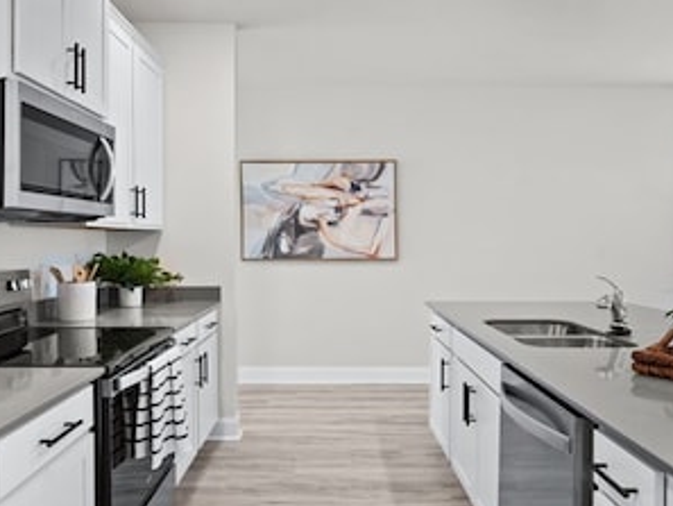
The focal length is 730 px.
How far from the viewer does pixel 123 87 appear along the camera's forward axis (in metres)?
3.41

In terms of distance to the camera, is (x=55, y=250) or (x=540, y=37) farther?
(x=540, y=37)

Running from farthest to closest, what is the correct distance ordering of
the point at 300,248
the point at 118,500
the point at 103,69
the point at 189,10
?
1. the point at 300,248
2. the point at 189,10
3. the point at 103,69
4. the point at 118,500

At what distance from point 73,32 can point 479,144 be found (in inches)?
164

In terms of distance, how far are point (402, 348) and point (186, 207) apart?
2557 mm

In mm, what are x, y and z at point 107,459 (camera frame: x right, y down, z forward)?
(-634, 570, 2023)

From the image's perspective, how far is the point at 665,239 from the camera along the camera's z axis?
6.11 metres

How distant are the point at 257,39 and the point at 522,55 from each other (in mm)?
1826

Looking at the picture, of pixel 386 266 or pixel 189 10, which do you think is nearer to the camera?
pixel 189 10

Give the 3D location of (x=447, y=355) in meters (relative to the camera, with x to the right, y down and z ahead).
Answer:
(0.53, 0.49, 3.53)

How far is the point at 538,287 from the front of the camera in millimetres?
6106

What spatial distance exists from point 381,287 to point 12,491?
4684mm

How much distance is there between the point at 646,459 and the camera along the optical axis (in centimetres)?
126

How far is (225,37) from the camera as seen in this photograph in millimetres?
4179

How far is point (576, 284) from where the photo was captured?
610cm

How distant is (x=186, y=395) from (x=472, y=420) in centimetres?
125

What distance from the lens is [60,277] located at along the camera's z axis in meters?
3.14

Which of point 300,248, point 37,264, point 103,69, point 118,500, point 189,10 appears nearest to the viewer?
point 118,500

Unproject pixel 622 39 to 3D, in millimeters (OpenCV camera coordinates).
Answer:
(1796, -1342, 4592)

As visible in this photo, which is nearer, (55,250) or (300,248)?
(55,250)

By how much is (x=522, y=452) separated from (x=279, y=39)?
3.27m

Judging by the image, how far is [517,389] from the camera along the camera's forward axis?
205cm

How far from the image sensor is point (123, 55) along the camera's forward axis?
339 cm
